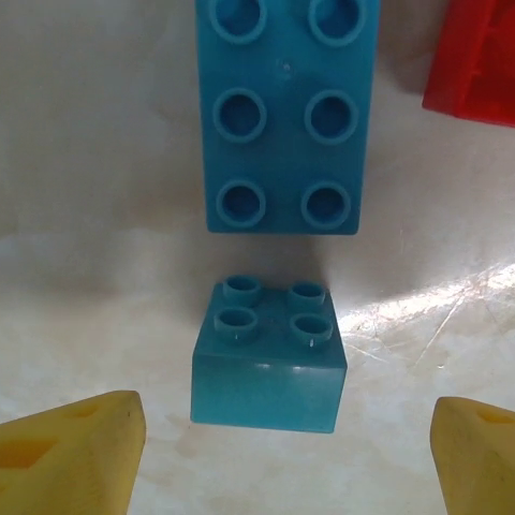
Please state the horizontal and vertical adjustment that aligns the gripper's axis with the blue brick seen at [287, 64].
Left by 0.1 cm, up by 7.0 cm.
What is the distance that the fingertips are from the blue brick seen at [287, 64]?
7.2 cm.
